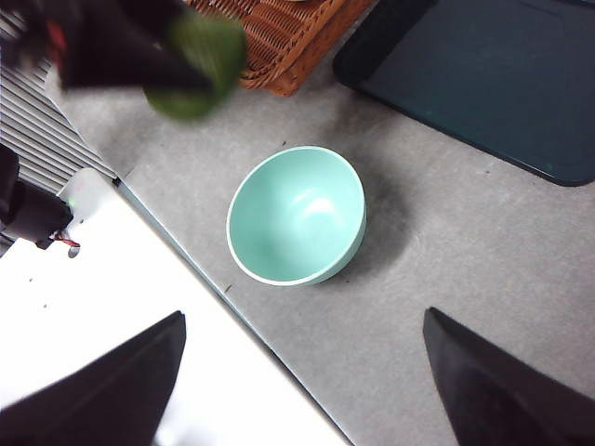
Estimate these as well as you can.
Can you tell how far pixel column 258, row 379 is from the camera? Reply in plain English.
The estimated depth of pixel column 258, row 379 from the camera is 35.2 centimeters.
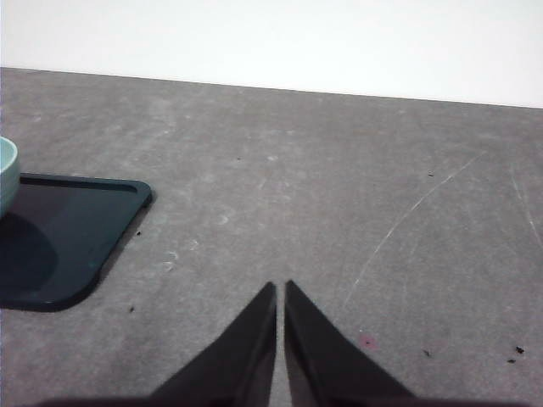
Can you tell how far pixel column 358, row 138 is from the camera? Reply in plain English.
The estimated depth of pixel column 358, row 138 from the camera is 52.3 centimeters.
